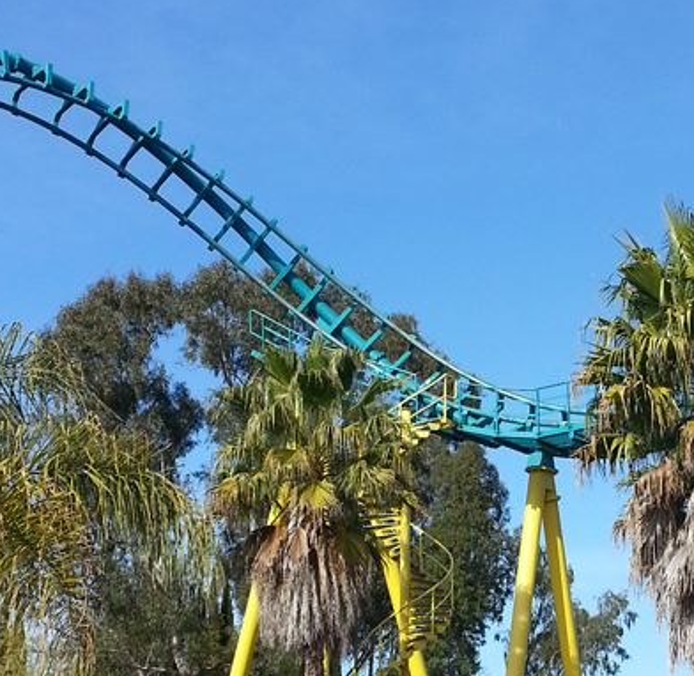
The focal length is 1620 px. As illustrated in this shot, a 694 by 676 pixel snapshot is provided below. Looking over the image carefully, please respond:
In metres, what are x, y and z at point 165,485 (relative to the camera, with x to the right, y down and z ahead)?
(-1.20, 0.99, 10.98)

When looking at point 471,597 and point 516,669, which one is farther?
point 471,597

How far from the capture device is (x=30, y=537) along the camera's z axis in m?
10.4

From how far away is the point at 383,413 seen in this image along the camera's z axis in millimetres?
24730

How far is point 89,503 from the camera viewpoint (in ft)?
35.5

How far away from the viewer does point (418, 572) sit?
31.3 m

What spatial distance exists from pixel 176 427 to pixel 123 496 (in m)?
40.1

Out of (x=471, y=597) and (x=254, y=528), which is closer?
(x=254, y=528)

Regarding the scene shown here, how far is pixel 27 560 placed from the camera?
10.3m

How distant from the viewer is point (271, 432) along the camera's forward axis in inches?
943

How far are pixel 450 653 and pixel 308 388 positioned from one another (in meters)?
32.9

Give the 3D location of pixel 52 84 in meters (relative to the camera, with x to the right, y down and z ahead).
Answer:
(-4.40, -3.81, 24.85)

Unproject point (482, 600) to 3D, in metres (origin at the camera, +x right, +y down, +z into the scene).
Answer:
(4.40, 8.55, 52.42)

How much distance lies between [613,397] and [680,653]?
329 centimetres

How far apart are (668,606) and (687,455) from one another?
1910 millimetres

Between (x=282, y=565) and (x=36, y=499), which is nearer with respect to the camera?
(x=36, y=499)

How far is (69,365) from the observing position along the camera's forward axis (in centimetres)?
1154

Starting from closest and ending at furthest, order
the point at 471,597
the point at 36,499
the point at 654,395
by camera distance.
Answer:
the point at 36,499, the point at 654,395, the point at 471,597

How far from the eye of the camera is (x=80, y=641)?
10.3 metres

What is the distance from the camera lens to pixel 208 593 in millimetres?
10654

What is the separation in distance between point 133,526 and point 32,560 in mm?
728

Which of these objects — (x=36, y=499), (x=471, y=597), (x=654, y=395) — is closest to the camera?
(x=36, y=499)

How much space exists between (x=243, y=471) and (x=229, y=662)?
873 inches
